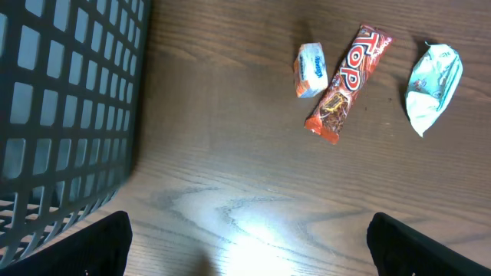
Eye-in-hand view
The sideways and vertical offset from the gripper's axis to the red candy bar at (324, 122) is 10.5 centimetres right and 5.7 centimetres down.
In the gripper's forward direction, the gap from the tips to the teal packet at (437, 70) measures 25.4 centimetres.
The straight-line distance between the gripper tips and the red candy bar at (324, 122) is 27.2 centimetres.
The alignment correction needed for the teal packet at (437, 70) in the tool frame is 24.5 centimetres right and 1.2 centimetres up.
